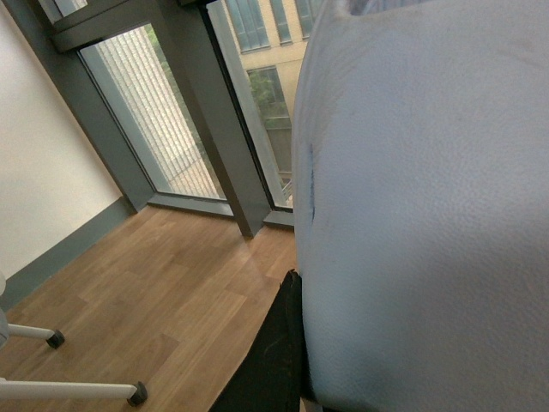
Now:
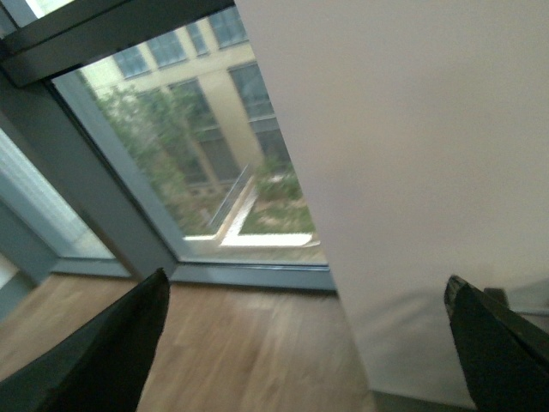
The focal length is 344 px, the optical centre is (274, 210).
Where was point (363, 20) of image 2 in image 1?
out of view
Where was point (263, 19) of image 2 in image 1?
out of view
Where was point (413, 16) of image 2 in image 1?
out of view
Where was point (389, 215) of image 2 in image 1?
out of view
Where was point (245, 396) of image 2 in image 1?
hidden
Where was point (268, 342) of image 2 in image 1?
hidden
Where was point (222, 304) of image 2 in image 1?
hidden
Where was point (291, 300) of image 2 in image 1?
hidden
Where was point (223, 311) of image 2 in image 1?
hidden
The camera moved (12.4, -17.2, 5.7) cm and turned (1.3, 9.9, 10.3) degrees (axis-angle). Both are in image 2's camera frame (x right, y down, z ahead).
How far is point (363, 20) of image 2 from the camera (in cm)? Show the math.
Match in image 1: out of view, so can't triangulate
Depth ≈ 29.5 cm
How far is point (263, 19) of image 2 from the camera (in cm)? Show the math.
Match in image 1: out of view, so can't triangulate
Depth ≈ 31.7 cm
